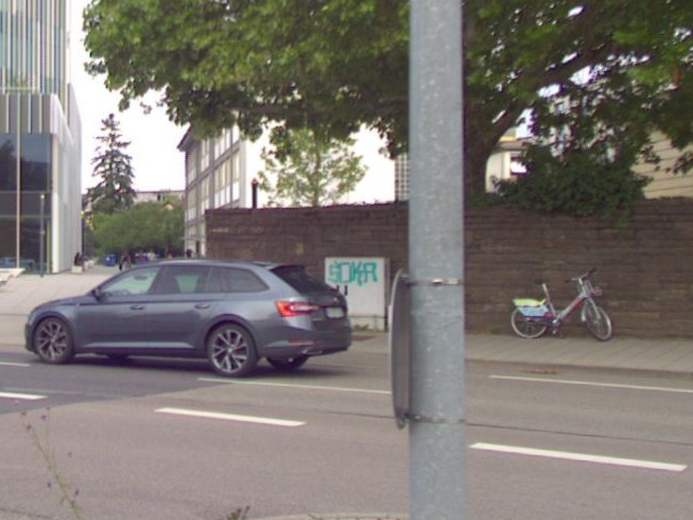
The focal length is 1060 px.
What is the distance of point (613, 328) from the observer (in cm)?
1914

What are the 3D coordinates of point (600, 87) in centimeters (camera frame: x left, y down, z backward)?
(-458, -318, -2166)

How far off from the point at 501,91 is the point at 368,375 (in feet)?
26.3

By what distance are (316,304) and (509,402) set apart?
2.54 m

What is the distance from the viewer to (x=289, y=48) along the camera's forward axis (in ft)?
51.6

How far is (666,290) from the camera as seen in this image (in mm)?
19493

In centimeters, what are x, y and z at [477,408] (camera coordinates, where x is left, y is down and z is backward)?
(-117, 137, -1082)

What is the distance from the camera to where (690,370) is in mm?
15597

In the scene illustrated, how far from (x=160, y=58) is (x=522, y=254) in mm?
7289

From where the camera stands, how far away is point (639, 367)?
15892 mm

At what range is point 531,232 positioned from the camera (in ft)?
66.1

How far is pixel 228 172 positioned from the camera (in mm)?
61880

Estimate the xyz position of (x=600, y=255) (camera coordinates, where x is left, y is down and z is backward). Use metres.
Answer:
(-4.16, -0.10, -19.80)

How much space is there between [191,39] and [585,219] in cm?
759

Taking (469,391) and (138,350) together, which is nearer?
(469,391)

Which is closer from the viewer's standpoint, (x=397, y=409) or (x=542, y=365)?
(x=397, y=409)

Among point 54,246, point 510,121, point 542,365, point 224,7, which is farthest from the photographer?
point 54,246

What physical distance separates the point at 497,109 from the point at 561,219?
247 cm

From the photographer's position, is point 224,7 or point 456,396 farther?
point 224,7

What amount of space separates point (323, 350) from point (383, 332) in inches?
30.4

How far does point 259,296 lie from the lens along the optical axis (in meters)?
13.3

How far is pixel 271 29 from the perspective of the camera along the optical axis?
16090mm

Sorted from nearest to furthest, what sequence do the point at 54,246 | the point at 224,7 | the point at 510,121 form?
the point at 224,7
the point at 510,121
the point at 54,246
